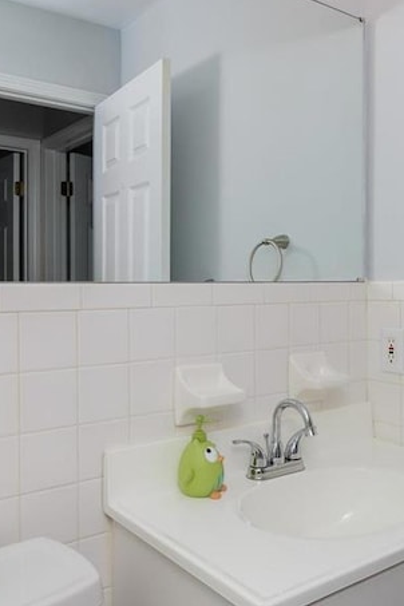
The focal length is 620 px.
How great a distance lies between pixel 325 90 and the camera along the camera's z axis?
159cm

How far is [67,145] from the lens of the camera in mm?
1188

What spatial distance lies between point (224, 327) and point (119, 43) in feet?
2.00

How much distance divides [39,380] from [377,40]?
3.99 feet

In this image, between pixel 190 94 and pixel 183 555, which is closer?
pixel 183 555

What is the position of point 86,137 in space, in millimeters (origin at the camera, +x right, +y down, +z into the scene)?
(-218, -315, 1206)

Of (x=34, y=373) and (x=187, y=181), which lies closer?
(x=34, y=373)

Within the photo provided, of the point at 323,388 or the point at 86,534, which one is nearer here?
the point at 86,534

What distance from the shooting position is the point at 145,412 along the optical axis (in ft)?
4.10

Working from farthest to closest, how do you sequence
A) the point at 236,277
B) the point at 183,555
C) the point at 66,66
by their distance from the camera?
1. the point at 236,277
2. the point at 66,66
3. the point at 183,555

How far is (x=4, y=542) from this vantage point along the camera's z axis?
110cm

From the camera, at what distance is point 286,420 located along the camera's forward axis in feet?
4.84

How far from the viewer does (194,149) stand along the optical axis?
4.44 ft

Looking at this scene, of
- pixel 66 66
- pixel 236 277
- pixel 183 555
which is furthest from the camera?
pixel 236 277

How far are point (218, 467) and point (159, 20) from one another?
2.95 ft

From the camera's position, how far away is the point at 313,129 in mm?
1568

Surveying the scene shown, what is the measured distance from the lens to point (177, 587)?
3.32 ft

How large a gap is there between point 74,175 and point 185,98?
316 millimetres

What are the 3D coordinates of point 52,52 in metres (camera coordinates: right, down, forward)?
(-0.27, -0.46, 1.16)

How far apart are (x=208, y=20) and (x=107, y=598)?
1204mm

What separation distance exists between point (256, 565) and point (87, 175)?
0.75m

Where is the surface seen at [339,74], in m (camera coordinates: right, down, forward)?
(0.36, -0.60, 1.61)

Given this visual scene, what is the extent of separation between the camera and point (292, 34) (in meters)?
1.52
